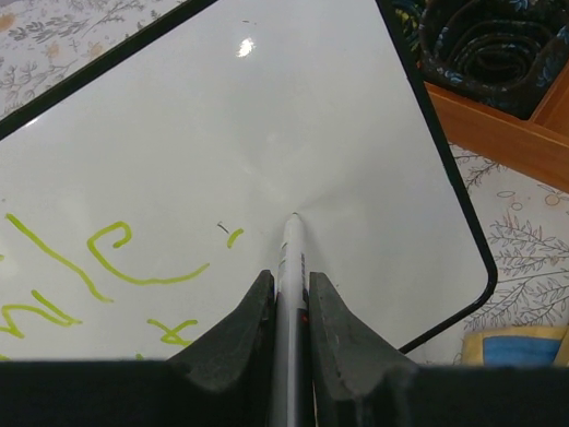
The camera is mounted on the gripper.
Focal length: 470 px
Checking: how far is the spot at pixel (271, 347) from my camera right now? Report lengths in centimeters.
Approximately 10.0 cm.
How far does the spot at pixel (279, 185) lie from the point of view of this shot? Report lengths in centimeters.
Approximately 21.3 cm.
Order the spot at pixel (214, 66) and the spot at pixel (294, 202) by distance to the camera: which is closest?
The spot at pixel (214, 66).
Give me the range from the camera to the spot at pixel (178, 25). Report lengths in centimeters.
Approximately 17.9 cm.
Depth reading at the spot at pixel (49, 159)? Report lengths in centimeters.
Approximately 18.9 cm.
